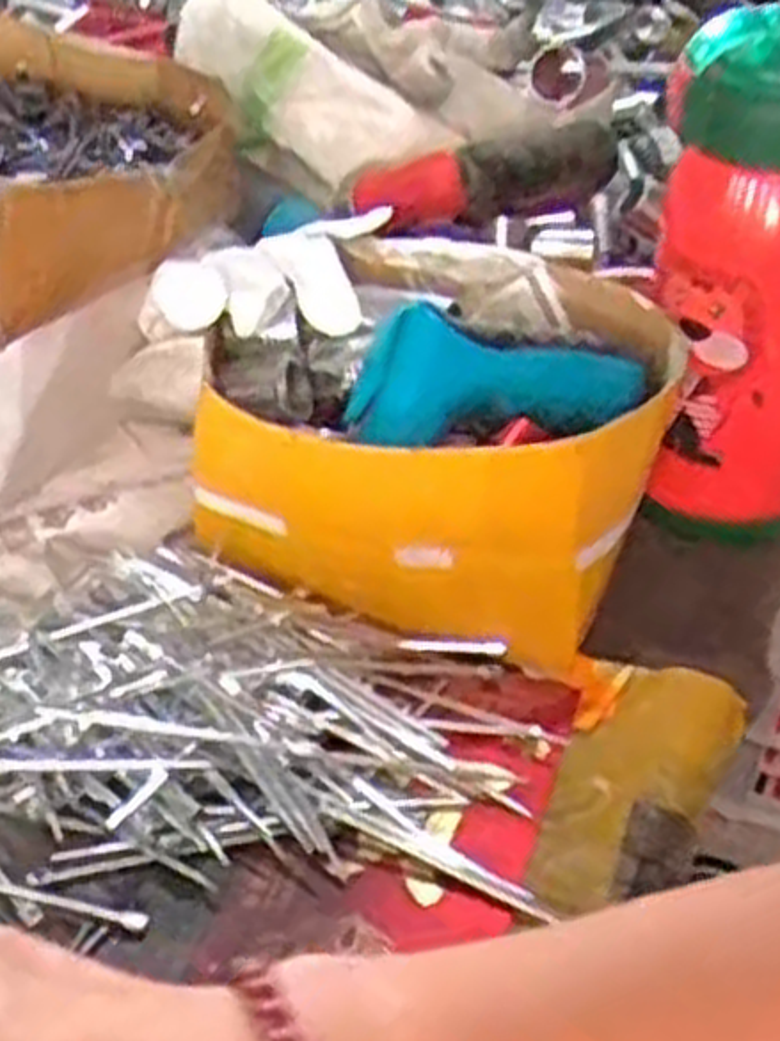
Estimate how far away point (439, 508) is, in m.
0.505
